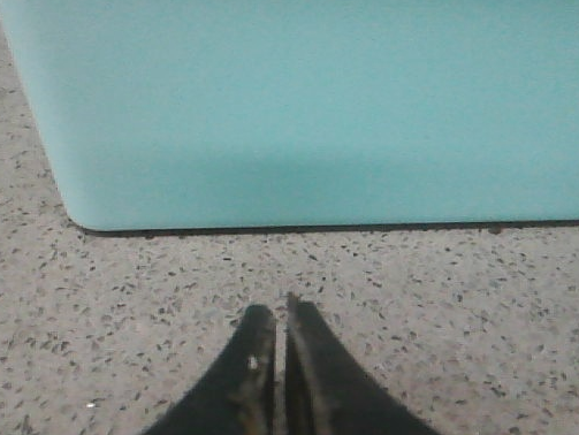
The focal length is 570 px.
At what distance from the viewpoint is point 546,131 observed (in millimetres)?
163

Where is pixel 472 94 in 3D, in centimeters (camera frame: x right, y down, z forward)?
(4.8, -3.2, 15.0)

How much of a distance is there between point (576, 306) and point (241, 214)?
10.4 cm

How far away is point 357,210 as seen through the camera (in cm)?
17.8

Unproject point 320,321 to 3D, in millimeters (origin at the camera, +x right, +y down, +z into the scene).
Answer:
(6, 19, 106)

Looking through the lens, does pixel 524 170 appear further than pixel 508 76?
Yes

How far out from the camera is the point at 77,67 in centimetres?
13.1

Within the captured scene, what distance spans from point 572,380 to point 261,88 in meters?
0.111

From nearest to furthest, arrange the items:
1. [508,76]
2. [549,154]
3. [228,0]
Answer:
[228,0], [508,76], [549,154]

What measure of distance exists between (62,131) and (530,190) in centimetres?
13.9

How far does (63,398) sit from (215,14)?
0.315 ft

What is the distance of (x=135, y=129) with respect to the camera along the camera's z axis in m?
0.145

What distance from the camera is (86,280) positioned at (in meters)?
0.163

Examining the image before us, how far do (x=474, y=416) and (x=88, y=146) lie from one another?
0.119 metres

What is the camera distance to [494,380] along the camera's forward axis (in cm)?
15.0

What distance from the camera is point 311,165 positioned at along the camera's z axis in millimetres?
161

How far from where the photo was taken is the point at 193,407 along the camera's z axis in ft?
0.236

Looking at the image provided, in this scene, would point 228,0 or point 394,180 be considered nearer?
point 228,0

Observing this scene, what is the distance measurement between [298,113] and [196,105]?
2.6cm

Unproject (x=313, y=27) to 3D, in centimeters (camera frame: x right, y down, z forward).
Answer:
(0.6, -4.4, 13.1)

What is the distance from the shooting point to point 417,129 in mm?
156

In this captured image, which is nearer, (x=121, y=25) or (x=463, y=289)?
(x=121, y=25)

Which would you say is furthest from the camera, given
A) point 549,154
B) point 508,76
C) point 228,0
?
point 549,154
